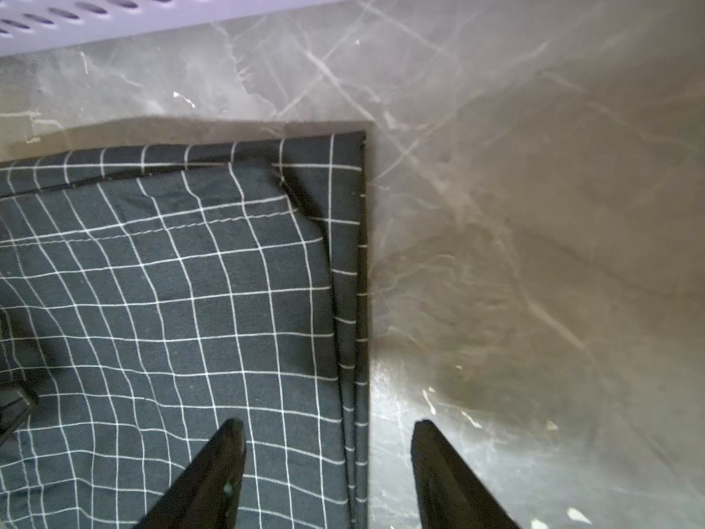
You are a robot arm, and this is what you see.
Tell me the gap between the fingertips and the cloth near (165, 289). In millimetres, please. Digits only.
Answer:
87
